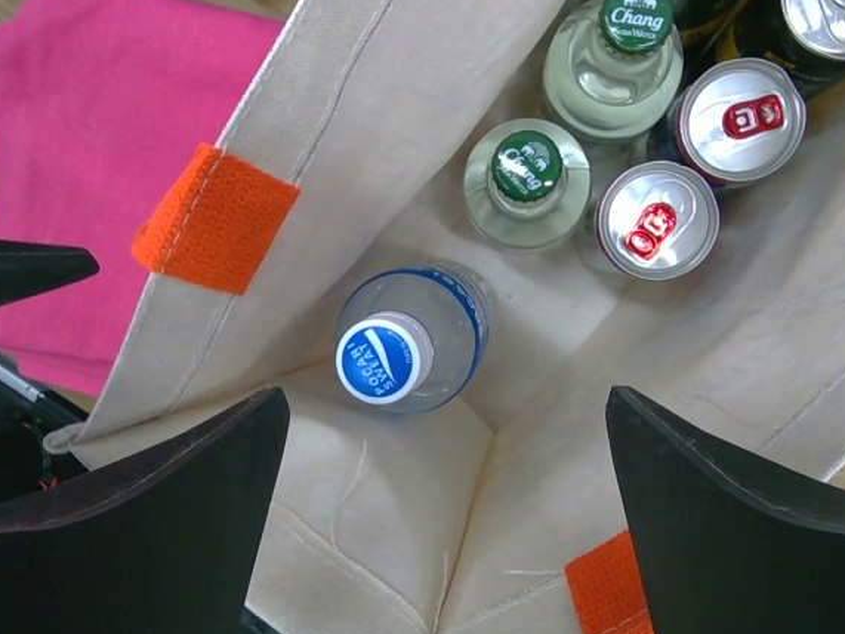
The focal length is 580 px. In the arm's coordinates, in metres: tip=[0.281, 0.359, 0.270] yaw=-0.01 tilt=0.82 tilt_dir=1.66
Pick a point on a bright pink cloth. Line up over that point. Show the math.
Bright pink cloth: pixel (113, 79)
Going straight down, the gripper lands at: (475, 358)
Offset right in the image ≈ -0.250 m
Offset up in the image ≈ 0.168 m
Image right, in the arm's axes = (cos(yaw), sin(yaw)) = (cos(-0.01), sin(-0.01)) = (1.000, -0.010)
Image up, in the arm's axes = (-sin(yaw), cos(yaw)) = (0.010, 1.000)
Move = offset right * image right + offset up * image up = -0.250 * (1.000, -0.010) + 0.168 * (0.010, 1.000) = (-0.248, 0.171) m
Target = tip + move = (0.281, 0.359) + (-0.248, 0.171) = (0.033, 0.530) m
Length of the move = sqrt((-0.248)^2 + 0.171^2) = 0.301 m
Lined up already (within 0.02 m)? 0.301 >= 0.02, so no
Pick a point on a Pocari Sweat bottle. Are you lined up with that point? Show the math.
Pocari Sweat bottle: pixel (412, 334)
Going straight down, the gripper lands at: (475, 358)
Offset right in the image ≈ -0.017 m
Offset up in the image ≈ 0.013 m
Image right, in the arm's axes = (cos(yaw), sin(yaw)) = (cos(-0.01), sin(-0.01)) = (1.000, -0.010)
Image up, in the arm's axes = (-sin(yaw), cos(yaw)) = (0.010, 1.000)
Move = offset right * image right + offset up * image up = -0.017 * (1.000, -0.010) + 0.013 * (0.010, 1.000) = (-0.017, 0.013) m
Target = tip + move = (0.281, 0.359) + (-0.017, 0.013) = (0.264, 0.372) m
Length of the move = sqrt((-0.017)^2 + 0.013^2) = 0.021 m
Lined up (within 0.02 m)? 0.021 >= 0.02, so no
